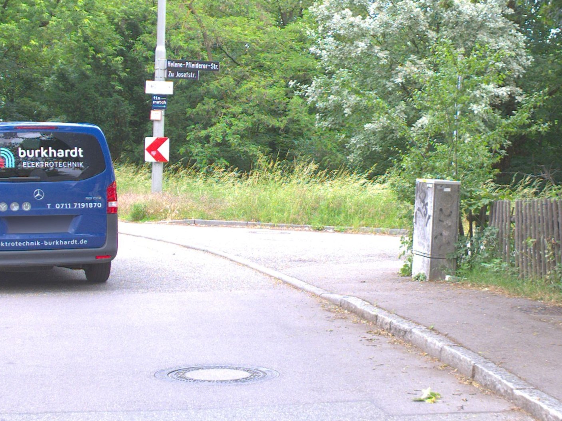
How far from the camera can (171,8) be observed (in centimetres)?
3914

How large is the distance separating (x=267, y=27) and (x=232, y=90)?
208 cm

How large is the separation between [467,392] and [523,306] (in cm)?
374

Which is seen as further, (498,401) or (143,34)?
(143,34)

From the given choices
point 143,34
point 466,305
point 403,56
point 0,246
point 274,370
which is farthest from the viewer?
point 143,34

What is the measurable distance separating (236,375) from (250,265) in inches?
336

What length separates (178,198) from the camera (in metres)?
26.9

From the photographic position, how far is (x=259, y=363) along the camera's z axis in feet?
32.1

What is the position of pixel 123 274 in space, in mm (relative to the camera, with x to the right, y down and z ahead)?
(-1696, 679, 14721)

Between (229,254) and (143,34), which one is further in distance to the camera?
(143,34)

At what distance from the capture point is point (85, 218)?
14517 millimetres

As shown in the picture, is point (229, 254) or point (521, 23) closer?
point (229, 254)

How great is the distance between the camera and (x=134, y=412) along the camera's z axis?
812 centimetres

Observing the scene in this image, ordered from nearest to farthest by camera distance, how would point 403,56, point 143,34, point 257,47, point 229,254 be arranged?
point 229,254 < point 403,56 < point 143,34 < point 257,47

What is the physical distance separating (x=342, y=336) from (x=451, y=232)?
4.43 meters

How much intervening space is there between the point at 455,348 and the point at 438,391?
5.11 ft

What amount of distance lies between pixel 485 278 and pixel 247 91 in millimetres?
23042

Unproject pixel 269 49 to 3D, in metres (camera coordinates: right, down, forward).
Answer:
(-0.34, -4.98, 42.71)

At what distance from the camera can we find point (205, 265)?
58.2 ft

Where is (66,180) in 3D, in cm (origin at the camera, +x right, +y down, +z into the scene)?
(-226, -32, 1442)

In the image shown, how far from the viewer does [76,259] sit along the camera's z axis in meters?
14.4

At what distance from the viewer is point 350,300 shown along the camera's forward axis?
13263 mm

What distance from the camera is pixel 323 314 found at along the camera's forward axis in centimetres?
1259
